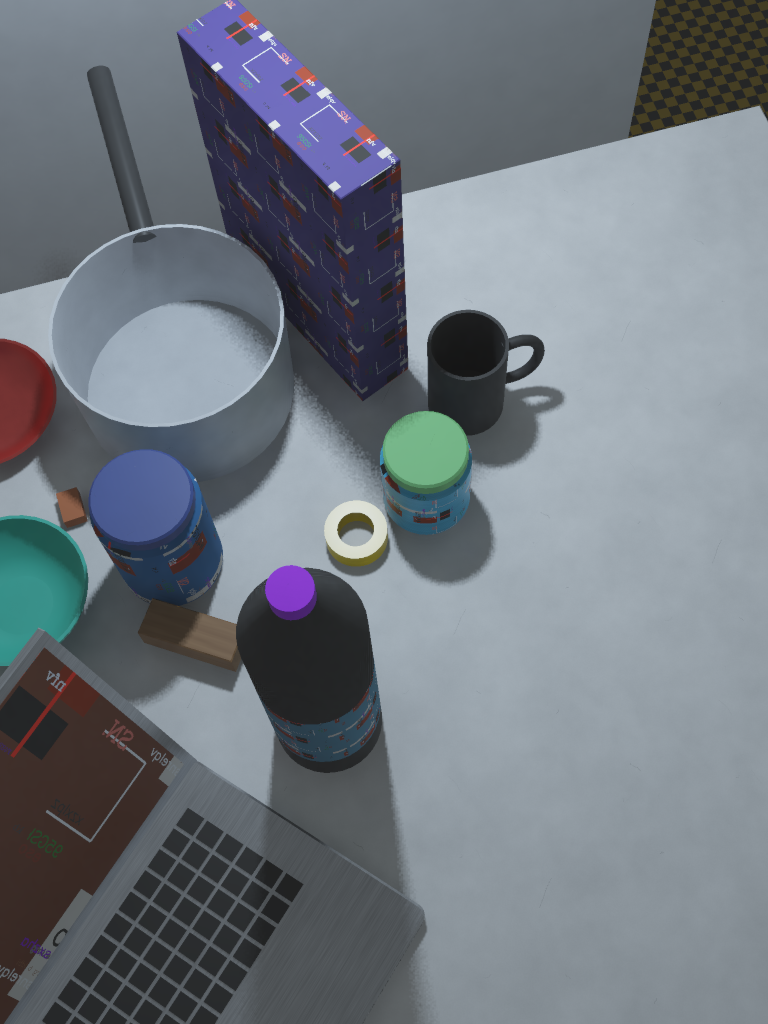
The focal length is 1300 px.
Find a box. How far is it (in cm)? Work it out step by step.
Position in the image: (304, 193)
Endpoints: (190, 24), (406, 328)
Apparent size = sqrt((406 - 190)^2 + (328 - 24)^2) = 373 px
True size ≈ 30.3 cm
Distance from the camera = focal length * true size / apparent size = 1300 * 30.3 / 373 = 105.6 cm
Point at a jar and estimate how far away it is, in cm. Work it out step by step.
Position in the image: (426, 472)
Endpoints: (381, 473), (470, 473)
Apparent size = 470 - 381 = 89 px
True size ≈ 7.3 cm
Distance from the camera = focal length * true size / apparent size = 1300 * 7.3 / 89 = 106.6 cm
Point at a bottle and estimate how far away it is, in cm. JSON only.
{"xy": [312, 666], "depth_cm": 82.4}
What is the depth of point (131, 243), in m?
1.142
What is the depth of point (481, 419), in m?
1.146
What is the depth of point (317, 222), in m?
0.987
